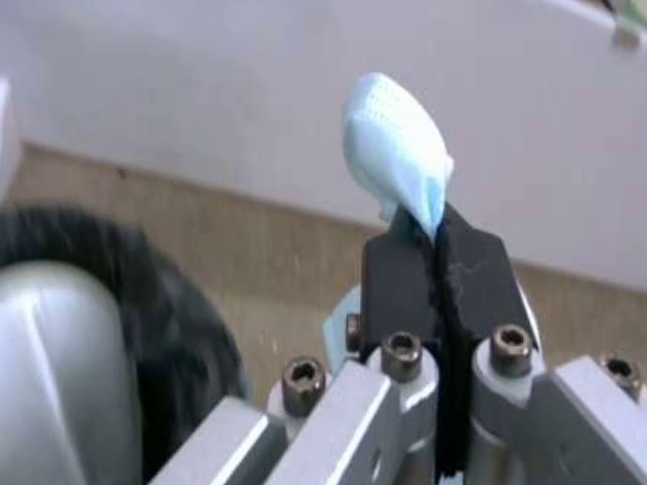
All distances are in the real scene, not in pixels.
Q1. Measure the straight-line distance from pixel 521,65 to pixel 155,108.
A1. About 541mm

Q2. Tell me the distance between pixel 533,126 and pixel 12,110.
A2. About 775mm

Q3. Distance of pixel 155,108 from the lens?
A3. About 734mm

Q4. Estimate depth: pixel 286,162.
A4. About 798mm

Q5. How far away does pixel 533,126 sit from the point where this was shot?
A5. About 766mm

